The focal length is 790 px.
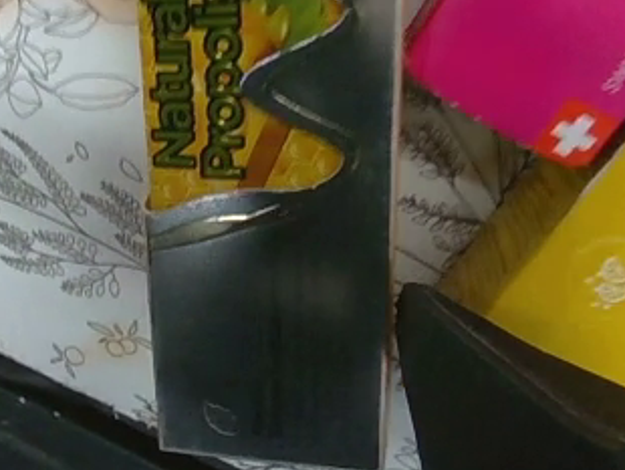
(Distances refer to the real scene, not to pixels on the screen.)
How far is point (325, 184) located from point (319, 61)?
0.022 metres

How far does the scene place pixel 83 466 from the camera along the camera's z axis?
0.744 feet

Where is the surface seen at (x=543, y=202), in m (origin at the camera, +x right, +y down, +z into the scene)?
(0.042, -0.006, 0.154)

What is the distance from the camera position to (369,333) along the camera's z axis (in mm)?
150

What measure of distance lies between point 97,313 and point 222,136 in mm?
85

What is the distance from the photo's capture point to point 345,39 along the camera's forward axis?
0.130m

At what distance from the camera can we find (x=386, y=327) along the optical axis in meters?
0.149

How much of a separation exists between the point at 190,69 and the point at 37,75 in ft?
0.207

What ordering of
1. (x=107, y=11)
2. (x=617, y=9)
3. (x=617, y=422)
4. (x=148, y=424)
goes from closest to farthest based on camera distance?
(x=617, y=422) → (x=617, y=9) → (x=107, y=11) → (x=148, y=424)

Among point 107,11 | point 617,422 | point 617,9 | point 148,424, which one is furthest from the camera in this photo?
point 148,424

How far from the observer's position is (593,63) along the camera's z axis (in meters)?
0.132

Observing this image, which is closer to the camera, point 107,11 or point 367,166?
point 367,166

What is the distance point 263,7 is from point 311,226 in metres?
0.039

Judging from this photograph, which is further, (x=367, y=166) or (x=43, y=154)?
(x=43, y=154)

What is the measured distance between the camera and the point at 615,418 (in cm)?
9.1

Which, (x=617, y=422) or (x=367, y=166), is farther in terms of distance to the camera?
(x=367, y=166)

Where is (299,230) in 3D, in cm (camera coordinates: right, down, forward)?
(-0.3, -0.1, 14.4)

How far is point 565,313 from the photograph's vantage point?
14.6cm

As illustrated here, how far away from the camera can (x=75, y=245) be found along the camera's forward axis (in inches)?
7.76

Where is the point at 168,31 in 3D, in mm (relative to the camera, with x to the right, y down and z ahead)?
(-25, -35, 134)

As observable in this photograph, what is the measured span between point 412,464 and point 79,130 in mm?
118

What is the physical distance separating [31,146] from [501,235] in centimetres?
11.1

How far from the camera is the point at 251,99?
0.448 ft
